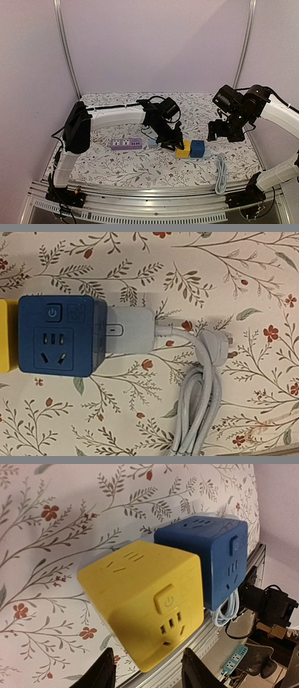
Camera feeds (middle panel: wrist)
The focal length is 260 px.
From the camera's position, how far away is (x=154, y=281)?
26.1cm

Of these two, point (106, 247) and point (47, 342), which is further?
point (106, 247)

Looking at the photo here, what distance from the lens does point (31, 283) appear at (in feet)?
0.839

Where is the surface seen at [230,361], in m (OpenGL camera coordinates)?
(0.088, -0.018, -0.273)

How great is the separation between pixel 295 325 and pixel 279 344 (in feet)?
0.100

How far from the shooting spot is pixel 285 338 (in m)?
0.272

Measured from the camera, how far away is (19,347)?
0.582 feet

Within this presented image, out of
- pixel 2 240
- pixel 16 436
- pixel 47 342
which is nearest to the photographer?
pixel 47 342

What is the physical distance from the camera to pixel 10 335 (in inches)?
7.10

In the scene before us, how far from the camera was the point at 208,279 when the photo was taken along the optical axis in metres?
0.262

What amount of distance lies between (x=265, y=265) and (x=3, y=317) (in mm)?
264

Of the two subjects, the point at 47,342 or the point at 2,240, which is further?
the point at 2,240

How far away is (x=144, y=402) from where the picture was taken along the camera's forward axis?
275 millimetres

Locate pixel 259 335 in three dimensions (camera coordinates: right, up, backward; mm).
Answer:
(122, 10, -271)

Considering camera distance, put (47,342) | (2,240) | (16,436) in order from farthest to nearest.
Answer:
(16,436), (2,240), (47,342)

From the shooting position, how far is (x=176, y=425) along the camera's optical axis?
263 mm

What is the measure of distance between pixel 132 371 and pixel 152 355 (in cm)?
2.7

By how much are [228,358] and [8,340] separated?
0.708 ft

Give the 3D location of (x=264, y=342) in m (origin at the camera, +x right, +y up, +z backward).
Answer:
(0.128, 0.003, -0.272)

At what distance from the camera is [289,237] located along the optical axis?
0.851 ft

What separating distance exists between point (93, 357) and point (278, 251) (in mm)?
234

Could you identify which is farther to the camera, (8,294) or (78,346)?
(8,294)

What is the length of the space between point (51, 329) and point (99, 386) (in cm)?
11.2
